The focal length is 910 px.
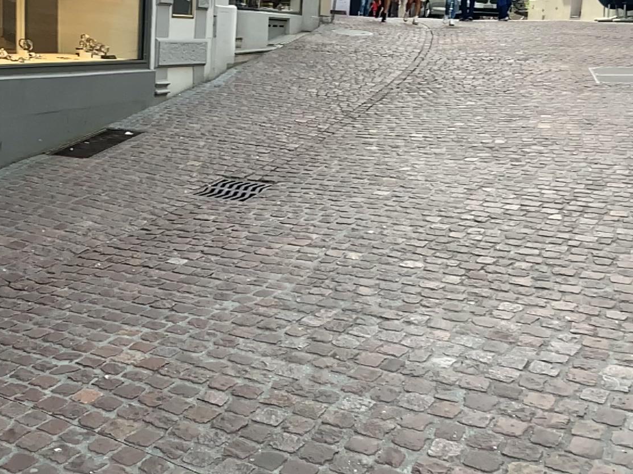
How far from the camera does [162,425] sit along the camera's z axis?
285 cm

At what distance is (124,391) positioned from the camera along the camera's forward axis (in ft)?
10.1

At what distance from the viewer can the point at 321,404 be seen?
2949mm

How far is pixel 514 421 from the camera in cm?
282

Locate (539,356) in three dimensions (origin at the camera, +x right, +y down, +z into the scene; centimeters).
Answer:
(78, 42, 327)

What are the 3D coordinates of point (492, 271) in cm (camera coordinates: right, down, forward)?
(81, 16, 425)

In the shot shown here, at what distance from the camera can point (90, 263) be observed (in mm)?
4391

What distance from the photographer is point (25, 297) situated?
13.0 ft

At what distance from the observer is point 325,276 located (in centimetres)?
416

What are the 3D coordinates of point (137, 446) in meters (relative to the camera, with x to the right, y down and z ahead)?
(-0.53, 0.62, 2.73)

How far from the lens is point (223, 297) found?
388 cm

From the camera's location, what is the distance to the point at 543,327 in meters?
3.55
